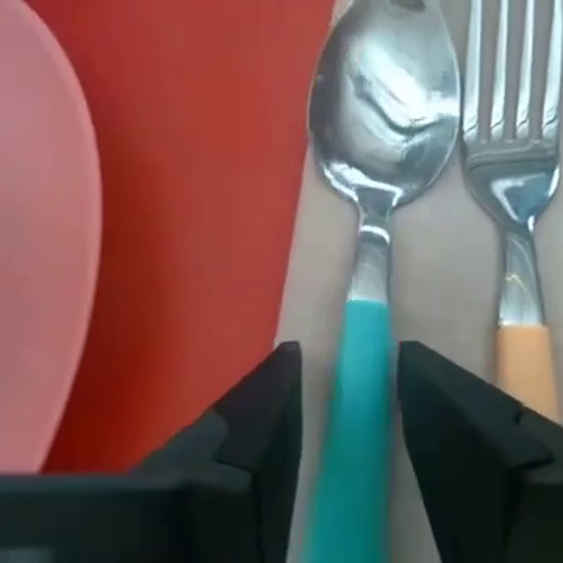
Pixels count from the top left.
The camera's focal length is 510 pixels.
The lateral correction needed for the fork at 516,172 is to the right.
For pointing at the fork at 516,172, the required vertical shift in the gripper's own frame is up.
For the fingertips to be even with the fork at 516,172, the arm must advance 27 mm.
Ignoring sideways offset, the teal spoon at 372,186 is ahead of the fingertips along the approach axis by 32 mm.
